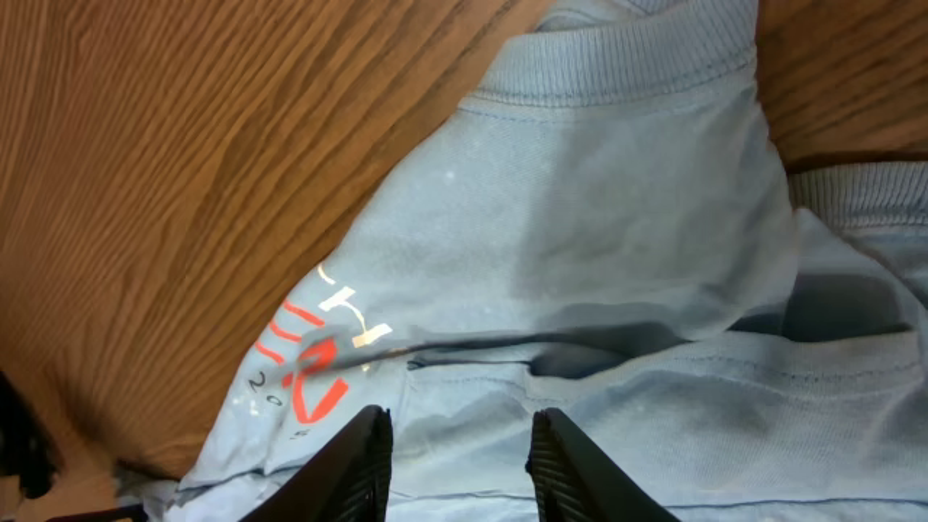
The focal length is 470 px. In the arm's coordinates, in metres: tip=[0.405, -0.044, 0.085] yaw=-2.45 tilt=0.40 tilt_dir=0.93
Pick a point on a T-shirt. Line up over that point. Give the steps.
T-shirt: pixel (582, 268)
Spot straight below the gripper: (549, 256)
Offset right in the picture ≈ 0.011 m
Offset up in the picture ≈ -0.003 m
Picture right, in the arm's axes = (cos(yaw), sin(yaw)) = (cos(-2.45), sin(-2.45)) = (-0.770, -0.638)
Picture up, in the arm's axes = (-sin(yaw), cos(yaw)) = (0.638, -0.770)
Move = offset right × picture right + offset up × picture up = 0.011 × (-0.770, -0.638) + (-0.003) × (0.638, -0.770) = (-0.010, -0.005) m
New position = tip + move = (0.405, -0.044) + (-0.010, -0.005) = (0.395, -0.049) m
Length of the move = √((-0.010)² + (-0.005)²) = 0.011 m
Lined up already (within 0.02 m)? 0.011 < 0.02, so yes
